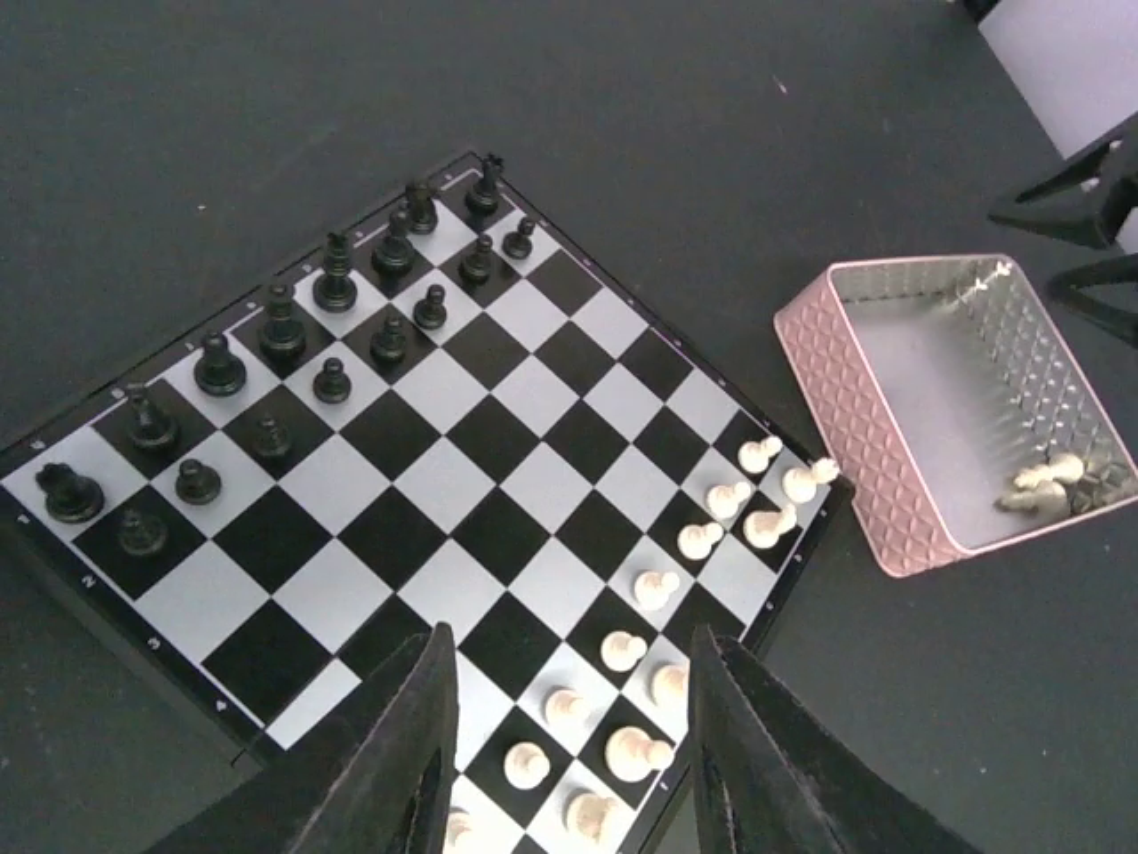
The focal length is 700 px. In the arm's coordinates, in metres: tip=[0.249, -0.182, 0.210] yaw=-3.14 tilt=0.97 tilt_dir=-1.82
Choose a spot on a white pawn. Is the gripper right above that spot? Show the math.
White pawn: pixel (653, 588)
Spot straight below the gripper: (396, 743)
Error right in the picture ≈ 0.098 m
Error up in the picture ≈ 0.064 m
Picture right, in the arm's axes = (cos(yaw), sin(yaw)) = (cos(-3.14), sin(-3.14)) = (-1.000, -0.002)
Picture up, in the arm's axes = (-sin(yaw), cos(yaw)) = (0.002, -1.000)
Move = error right · picture right + error up · picture up = 0.098 · (-1.000, -0.002) + 0.064 · (0.002, -1.000) = (-0.098, -0.064) m
New position = tip + move = (0.249, -0.182) + (-0.098, -0.064) = (0.151, -0.246) m
Length of the move = √((-0.098)² + (-0.064)²) = 0.117 m
Lined up (within 0.02 m)? 0.117 ≥ 0.02, so no
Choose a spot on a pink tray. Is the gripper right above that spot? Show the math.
Pink tray: pixel (943, 383)
Spot straight below the gripper: (396, 743)
Error right in the picture ≈ 0.321 m
Error up in the picture ≈ 0.223 m
Picture right, in the arm's axes = (cos(yaw), sin(yaw)) = (cos(-3.14), sin(-3.14)) = (-1.000, -0.002)
Picture up, in the arm's axes = (-sin(yaw), cos(yaw)) = (0.002, -1.000)
Move = error right · picture right + error up · picture up = 0.321 · (-1.000, -0.002) + 0.223 · (0.002, -1.000) = (-0.321, -0.224) m
New position = tip + move = (0.249, -0.182) + (-0.321, -0.224) = (-0.072, -0.406) m
Length of the move = √((-0.321)² + (-0.224)²) = 0.391 m
Lined up (within 0.02 m)? 0.391 ≥ 0.02, so no
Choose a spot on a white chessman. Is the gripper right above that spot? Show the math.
White chessman: pixel (801, 481)
Spot straight below the gripper: (396, 743)
Error right in the picture ≈ 0.183 m
Error up in the picture ≈ 0.127 m
Picture right, in the arm's axes = (cos(yaw), sin(yaw)) = (cos(-3.14), sin(-3.14)) = (-1.000, -0.002)
Picture up, in the arm's axes = (-sin(yaw), cos(yaw)) = (0.002, -1.000)
Move = error right · picture right + error up · picture up = 0.183 · (-1.000, -0.002) + 0.127 · (0.002, -1.000) = (-0.183, -0.127) m
New position = tip + move = (0.249, -0.182) + (-0.183, -0.127) = (0.066, -0.309) m
Length of the move = √((-0.183)² + (-0.127)²) = 0.223 m
Lined up (within 0.02 m)? 0.223 ≥ 0.02, so no
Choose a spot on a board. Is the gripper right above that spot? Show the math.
Board: pixel (500, 475)
Spot straight below the gripper: (396, 743)
Error right in the picture ≈ 0.030 m
Error up in the picture ≈ 0.108 m
Picture right, in the arm's axes = (cos(yaw), sin(yaw)) = (cos(-3.14), sin(-3.14)) = (-1.000, -0.002)
Picture up, in the arm's axes = (-sin(yaw), cos(yaw)) = (0.002, -1.000)
Move = error right · picture right + error up · picture up = 0.030 · (-1.000, -0.002) + 0.108 · (0.002, -1.000) = (-0.030, -0.108) m
New position = tip + move = (0.249, -0.182) + (-0.030, -0.108) = (0.219, -0.290) m
Length of the move = √((-0.030)² + (-0.108)²) = 0.112 m
Lined up (within 0.02 m)? 0.112 ≥ 0.02, so no
